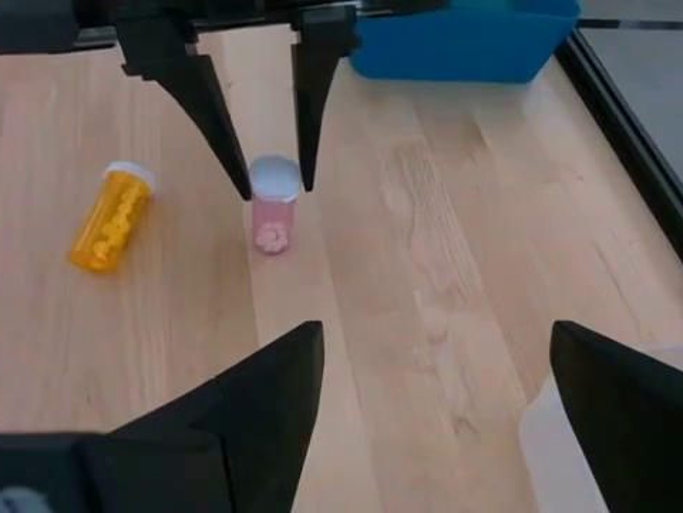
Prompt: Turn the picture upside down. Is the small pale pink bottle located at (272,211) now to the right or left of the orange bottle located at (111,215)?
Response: left

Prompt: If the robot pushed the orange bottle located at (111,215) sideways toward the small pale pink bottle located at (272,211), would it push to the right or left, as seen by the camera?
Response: right

